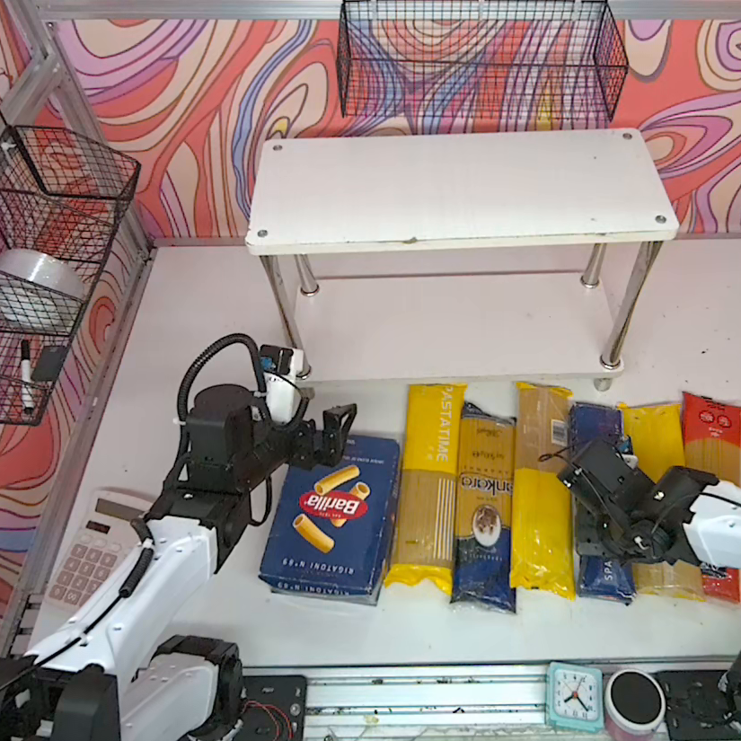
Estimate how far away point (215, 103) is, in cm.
105.5
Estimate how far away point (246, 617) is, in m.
0.82
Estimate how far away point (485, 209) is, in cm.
78.4
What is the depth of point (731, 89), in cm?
106.1
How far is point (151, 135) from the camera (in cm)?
109.8
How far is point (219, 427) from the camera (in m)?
0.64
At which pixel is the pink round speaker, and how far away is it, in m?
(634, 701), 0.710 m
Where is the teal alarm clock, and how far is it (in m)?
(574, 691), 0.747 m
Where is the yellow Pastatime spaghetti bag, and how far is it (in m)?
(427, 497), 0.892 m
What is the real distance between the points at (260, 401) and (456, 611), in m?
0.35
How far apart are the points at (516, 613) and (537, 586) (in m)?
0.04
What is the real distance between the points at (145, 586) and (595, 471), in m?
0.43
